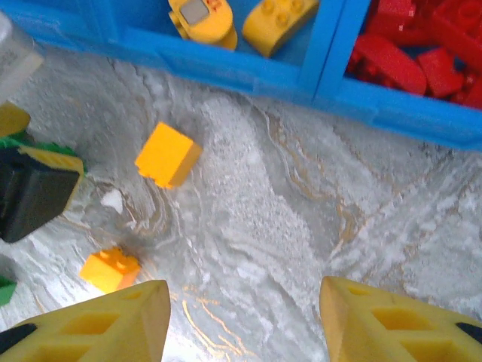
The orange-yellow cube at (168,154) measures 4.1 cm across.
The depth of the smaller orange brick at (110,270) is 21.8 cm.
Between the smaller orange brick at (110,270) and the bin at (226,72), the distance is 16.8 cm.
